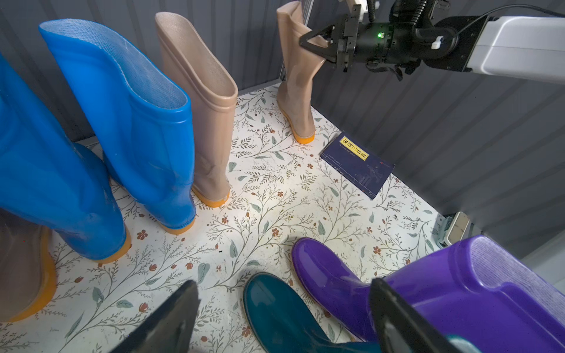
Operator: Tracing a straight line with your finger from the glossy dark teal rubber boot at (287, 330) toward the bright blue rain boot at (136, 107), do you move right or left?
Robot: left
Operator: To blur out the bright blue rain boot at (136, 107) for privacy, which half of the image should I blur, left or right?
Robot: left
Operator: If a wiper moved rightward across the whole photo, which would it pass later, the wall-side beige boot at (193, 68) or the glossy dark teal rubber boot at (287, 330)?
Robot: the glossy dark teal rubber boot
Operator: A person stands in front of the camera, facing it. Which of their hands, right or left, is nearer to the wall-side beige boot at (193, 68)?
Robot: right
